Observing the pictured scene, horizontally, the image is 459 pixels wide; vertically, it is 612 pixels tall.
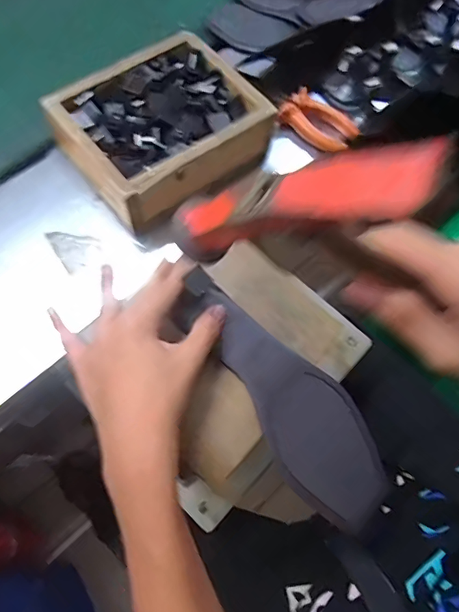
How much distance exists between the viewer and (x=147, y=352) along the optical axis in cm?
33.1

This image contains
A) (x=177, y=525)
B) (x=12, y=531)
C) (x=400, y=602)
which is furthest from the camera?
(x=12, y=531)

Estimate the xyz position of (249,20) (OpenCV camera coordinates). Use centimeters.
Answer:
(2.6, -36.8, 61.1)

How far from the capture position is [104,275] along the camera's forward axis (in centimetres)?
40.6

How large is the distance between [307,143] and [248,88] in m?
0.092

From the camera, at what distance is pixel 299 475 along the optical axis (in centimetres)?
36.4

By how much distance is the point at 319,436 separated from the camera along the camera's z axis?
0.376 metres

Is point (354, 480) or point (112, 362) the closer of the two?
point (112, 362)

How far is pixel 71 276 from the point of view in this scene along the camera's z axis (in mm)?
451

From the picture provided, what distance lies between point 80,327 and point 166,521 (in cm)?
16.6

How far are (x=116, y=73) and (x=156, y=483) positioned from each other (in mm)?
400

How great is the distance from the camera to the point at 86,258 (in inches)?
18.08

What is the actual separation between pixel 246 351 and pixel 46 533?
2.634ft

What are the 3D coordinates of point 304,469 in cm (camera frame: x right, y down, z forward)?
(5.8, 12.6, 36.6)

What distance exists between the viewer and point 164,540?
29.4 centimetres

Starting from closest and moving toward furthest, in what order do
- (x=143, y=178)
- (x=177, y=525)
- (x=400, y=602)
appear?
1. (x=177, y=525)
2. (x=400, y=602)
3. (x=143, y=178)

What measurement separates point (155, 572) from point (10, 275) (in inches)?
11.67

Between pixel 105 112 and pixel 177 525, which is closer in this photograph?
pixel 177 525

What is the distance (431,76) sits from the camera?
55.8 cm

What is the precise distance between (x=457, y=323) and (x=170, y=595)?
0.227m

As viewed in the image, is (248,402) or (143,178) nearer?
(248,402)

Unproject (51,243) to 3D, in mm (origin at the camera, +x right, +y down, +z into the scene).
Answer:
(-174, -61, 463)

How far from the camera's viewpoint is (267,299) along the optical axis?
16.22 inches
